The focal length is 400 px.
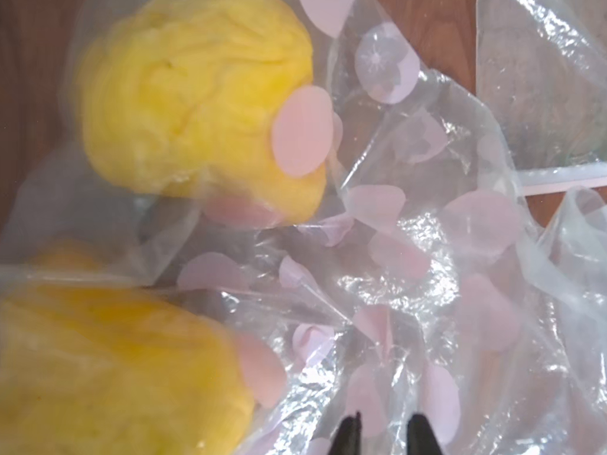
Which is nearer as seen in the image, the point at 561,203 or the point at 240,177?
the point at 240,177

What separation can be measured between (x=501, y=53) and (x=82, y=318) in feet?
0.68

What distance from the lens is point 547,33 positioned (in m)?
0.20

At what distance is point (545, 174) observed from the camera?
20.1 centimetres

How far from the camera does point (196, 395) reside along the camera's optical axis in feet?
0.39

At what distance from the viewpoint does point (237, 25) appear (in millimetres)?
107

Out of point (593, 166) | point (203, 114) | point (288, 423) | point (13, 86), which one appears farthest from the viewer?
point (593, 166)

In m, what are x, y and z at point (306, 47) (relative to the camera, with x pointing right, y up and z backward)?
(0.002, 0.049, -0.115)

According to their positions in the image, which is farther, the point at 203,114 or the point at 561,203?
the point at 561,203

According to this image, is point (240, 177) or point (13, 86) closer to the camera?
point (240, 177)

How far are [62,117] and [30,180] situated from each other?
22mm

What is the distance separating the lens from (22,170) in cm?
15.4

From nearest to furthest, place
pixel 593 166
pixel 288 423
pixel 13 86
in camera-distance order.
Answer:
pixel 13 86, pixel 288 423, pixel 593 166

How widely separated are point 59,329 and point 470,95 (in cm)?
18.3

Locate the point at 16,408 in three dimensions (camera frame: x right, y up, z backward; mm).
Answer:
(-65, -39, -113)

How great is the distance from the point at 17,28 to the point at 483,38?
0.625ft

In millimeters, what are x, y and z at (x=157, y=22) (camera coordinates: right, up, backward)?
(-35, 48, -106)

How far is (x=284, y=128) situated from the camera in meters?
0.12

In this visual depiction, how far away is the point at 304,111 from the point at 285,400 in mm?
120

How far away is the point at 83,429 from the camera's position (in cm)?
10.8

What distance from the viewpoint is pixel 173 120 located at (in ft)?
0.35

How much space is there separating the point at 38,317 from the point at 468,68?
192 millimetres

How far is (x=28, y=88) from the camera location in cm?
15.2
